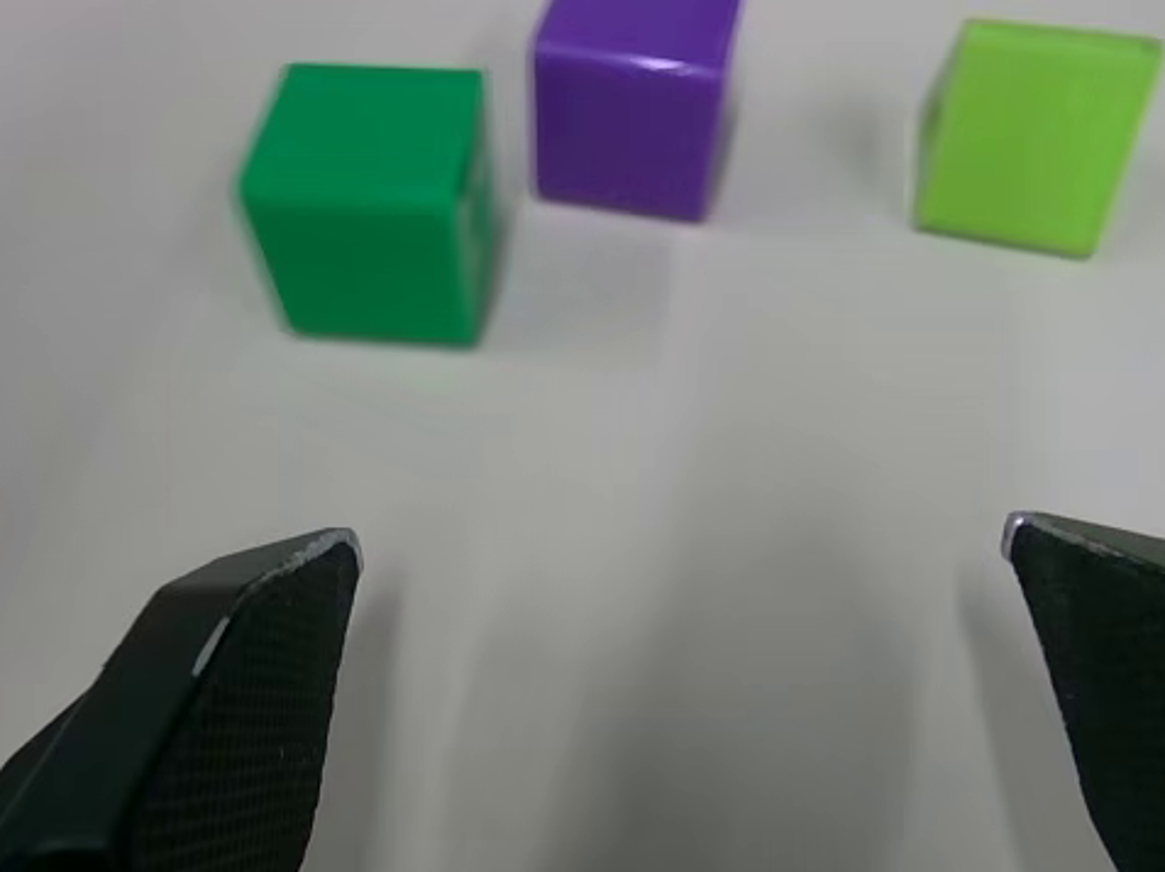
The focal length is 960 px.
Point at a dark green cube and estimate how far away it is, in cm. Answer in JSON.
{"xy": [370, 201], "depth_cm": 12.1}
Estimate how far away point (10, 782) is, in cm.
6.1
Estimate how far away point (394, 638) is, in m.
0.116
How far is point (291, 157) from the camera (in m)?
0.123
